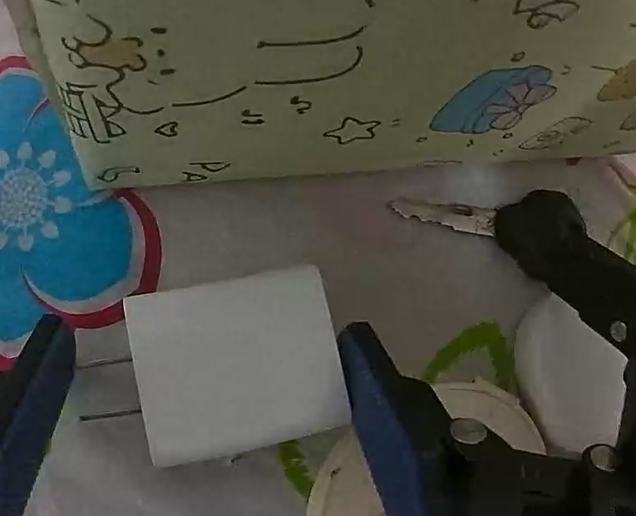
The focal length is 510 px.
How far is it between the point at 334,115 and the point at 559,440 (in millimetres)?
115

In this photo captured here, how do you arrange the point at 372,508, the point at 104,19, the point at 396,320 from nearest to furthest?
1. the point at 104,19
2. the point at 372,508
3. the point at 396,320

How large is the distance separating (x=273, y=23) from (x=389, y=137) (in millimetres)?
55

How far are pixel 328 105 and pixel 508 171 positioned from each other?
93 millimetres

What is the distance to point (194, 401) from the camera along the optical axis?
0.334 feet

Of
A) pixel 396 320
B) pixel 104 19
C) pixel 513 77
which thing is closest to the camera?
pixel 104 19

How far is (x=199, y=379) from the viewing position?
0.104m

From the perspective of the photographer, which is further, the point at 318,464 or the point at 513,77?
the point at 318,464

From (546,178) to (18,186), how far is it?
0.176 m

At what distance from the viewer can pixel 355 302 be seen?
0.471ft

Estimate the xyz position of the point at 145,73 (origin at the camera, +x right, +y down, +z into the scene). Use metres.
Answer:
(-0.029, -0.031, 0.079)

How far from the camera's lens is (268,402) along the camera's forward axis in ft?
0.348

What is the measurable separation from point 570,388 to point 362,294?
0.236ft

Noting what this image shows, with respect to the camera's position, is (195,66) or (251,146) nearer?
(195,66)

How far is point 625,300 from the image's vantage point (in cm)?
10.9

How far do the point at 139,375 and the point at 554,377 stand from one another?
115mm

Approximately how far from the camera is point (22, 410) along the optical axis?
0.239 feet

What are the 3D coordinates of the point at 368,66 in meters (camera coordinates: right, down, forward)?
(0.010, -0.034, 0.089)

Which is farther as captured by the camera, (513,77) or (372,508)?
(372,508)

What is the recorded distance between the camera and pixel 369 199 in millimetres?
152

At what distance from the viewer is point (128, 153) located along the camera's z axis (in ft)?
0.355

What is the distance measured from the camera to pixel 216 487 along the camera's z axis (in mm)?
123

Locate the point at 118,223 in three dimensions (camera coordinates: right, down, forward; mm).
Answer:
(-54, -9, 132)
